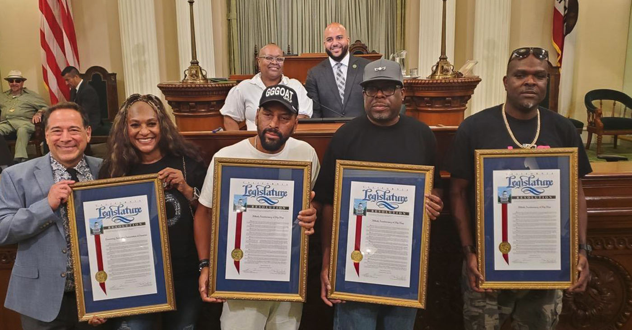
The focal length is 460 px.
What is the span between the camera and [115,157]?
201 centimetres

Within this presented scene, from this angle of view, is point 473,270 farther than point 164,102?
No

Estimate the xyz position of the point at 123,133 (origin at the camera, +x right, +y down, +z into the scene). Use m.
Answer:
(-0.84, -0.14, 2.01)

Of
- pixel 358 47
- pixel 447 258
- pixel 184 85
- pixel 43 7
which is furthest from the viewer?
pixel 358 47

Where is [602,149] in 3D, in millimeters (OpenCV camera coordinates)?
(4946, -268, 7938)

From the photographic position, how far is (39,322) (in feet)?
6.49

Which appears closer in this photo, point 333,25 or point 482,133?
point 482,133

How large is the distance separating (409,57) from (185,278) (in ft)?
24.9

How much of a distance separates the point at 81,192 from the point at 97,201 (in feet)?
0.23

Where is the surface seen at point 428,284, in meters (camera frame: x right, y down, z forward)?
(0.65, 0.69, 2.66)

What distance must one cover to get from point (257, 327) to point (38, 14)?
330 inches

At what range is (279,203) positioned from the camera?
73.2 inches

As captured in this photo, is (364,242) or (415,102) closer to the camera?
(364,242)

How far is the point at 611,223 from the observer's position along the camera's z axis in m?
2.47

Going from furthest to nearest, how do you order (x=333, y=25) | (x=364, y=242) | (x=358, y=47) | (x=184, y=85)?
(x=358, y=47)
(x=184, y=85)
(x=333, y=25)
(x=364, y=242)

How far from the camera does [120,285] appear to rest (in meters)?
1.90

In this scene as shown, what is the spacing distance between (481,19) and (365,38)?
10.3 feet

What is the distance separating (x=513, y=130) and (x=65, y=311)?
208 centimetres

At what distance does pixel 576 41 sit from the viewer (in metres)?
8.16

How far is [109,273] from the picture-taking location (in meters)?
1.89

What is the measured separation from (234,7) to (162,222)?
8413 millimetres

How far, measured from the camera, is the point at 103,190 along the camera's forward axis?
6.12 feet

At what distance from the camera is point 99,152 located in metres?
7.17
